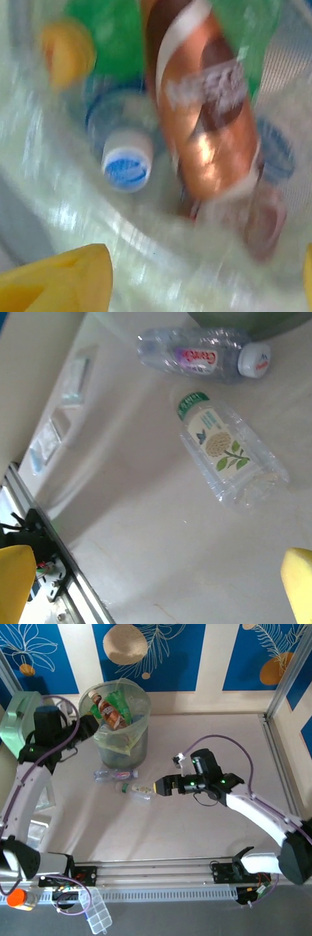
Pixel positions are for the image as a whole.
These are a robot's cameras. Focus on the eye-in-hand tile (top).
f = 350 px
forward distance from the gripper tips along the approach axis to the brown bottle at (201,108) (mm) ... 102
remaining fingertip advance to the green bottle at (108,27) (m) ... 0.129
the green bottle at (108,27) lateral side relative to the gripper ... left
